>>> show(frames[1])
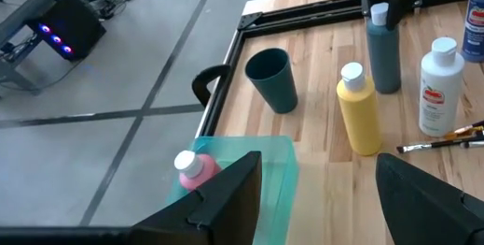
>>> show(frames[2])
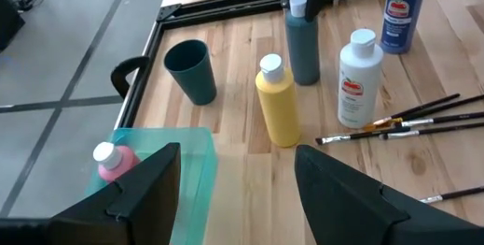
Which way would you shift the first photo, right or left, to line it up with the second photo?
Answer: Left
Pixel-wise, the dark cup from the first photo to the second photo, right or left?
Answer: Left
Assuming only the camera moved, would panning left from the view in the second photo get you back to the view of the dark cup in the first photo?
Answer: Yes
